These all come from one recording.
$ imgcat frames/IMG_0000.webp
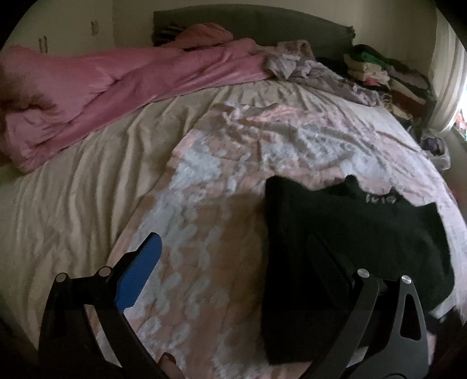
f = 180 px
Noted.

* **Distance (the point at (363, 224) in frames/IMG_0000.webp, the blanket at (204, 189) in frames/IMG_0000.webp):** 236 millimeters
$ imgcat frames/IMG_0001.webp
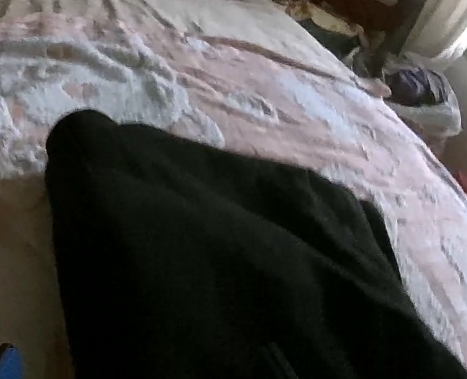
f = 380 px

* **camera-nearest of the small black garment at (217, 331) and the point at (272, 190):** The small black garment at (217, 331)
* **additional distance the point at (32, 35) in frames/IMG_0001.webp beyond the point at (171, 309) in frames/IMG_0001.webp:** 248 millimeters
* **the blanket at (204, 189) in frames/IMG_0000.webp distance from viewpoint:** 250 millimeters
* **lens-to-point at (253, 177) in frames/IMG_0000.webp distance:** 274 millimeters
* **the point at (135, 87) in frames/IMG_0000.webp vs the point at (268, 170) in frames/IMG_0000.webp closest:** The point at (268, 170) in frames/IMG_0000.webp
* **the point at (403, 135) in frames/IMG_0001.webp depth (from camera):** 580 millimeters
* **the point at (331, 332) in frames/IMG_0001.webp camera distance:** 142 millimeters
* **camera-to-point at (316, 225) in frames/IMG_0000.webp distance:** 188 millimeters
